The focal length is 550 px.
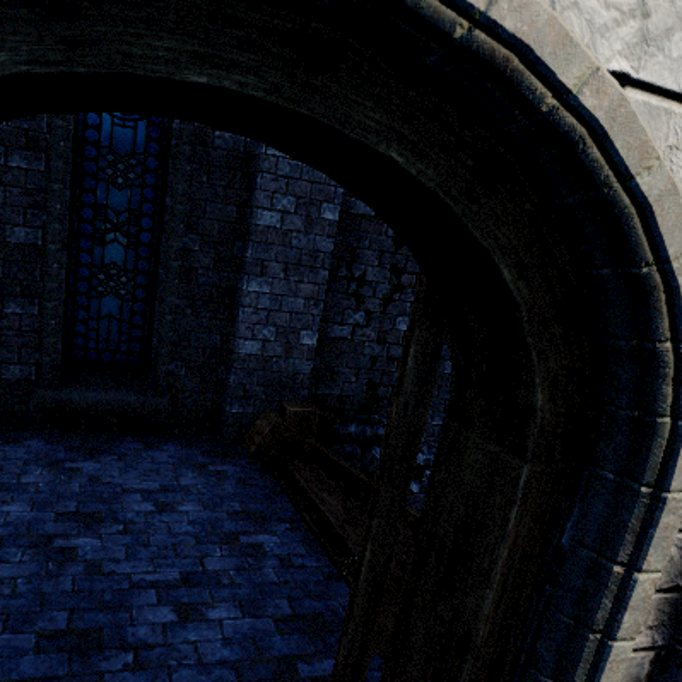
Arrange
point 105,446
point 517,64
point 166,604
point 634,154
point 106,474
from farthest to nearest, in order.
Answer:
point 105,446 > point 106,474 > point 166,604 > point 634,154 > point 517,64

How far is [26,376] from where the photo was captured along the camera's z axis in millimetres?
5743

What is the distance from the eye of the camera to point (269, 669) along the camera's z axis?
3.09m

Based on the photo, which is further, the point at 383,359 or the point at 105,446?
the point at 383,359

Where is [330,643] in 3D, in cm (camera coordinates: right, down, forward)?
(-9, 200, 345)

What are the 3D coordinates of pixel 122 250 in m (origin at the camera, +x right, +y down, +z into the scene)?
(-2.66, -1.06, 6.35)

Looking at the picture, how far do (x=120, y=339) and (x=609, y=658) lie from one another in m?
6.26

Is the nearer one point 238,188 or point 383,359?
point 238,188

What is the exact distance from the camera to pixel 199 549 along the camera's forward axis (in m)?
4.18

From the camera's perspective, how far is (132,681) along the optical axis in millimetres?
2745

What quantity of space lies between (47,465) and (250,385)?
248 cm

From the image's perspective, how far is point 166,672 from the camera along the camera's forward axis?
113 inches

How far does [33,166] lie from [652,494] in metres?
6.06

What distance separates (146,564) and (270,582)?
3.14 ft

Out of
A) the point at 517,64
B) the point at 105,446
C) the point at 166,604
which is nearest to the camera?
the point at 517,64

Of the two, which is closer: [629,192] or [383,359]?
[629,192]

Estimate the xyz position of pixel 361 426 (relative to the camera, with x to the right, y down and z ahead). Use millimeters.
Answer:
(213, 1192, 7451)

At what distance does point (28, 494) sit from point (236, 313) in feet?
10.0

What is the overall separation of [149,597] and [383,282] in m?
4.98

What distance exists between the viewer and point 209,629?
3.30m

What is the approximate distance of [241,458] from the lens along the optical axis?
625cm

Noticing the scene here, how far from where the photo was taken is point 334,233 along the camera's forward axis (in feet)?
21.9

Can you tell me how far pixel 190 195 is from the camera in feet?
20.2
